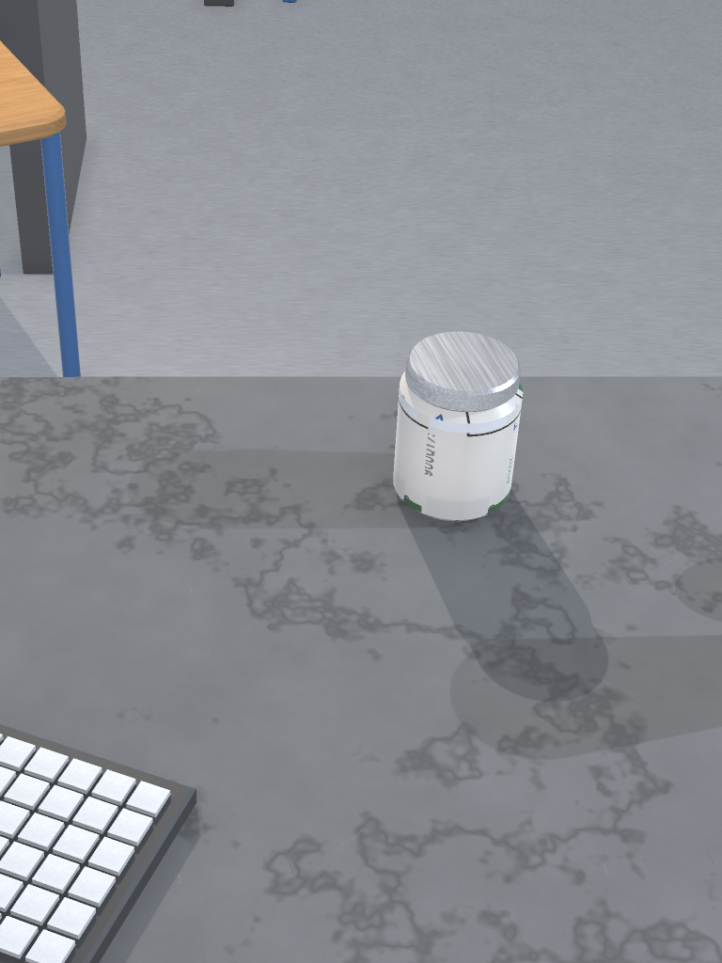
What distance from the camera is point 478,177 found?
10.037 ft

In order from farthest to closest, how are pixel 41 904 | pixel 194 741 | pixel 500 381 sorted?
pixel 500 381
pixel 194 741
pixel 41 904

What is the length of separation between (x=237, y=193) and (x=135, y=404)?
1.981 metres

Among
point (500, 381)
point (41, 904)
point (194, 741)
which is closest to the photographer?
point (41, 904)

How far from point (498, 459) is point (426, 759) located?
0.213m

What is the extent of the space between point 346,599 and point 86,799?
0.213 metres

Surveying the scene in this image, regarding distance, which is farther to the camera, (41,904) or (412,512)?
(412,512)

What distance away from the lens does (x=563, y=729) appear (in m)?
0.826

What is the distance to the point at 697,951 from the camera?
0.717m

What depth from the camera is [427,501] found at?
0.951m

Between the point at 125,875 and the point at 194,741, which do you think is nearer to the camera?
the point at 125,875

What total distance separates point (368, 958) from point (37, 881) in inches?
6.22

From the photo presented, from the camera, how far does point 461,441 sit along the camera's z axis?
3.010 feet

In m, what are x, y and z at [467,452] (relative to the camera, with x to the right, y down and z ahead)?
(0.064, -0.017, 0.923)

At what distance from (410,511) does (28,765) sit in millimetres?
308

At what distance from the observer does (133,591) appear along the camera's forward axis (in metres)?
0.899

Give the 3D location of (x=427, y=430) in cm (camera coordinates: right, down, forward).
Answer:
(4.0, -3.1, 92.1)

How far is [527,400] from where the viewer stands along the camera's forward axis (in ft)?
3.520

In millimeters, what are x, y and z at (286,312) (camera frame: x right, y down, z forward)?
(-128, -289, 2623)

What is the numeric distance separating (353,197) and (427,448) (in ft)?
6.913

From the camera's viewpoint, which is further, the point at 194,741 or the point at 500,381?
the point at 500,381

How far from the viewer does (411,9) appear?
148.28 inches

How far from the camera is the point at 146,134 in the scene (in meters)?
3.154
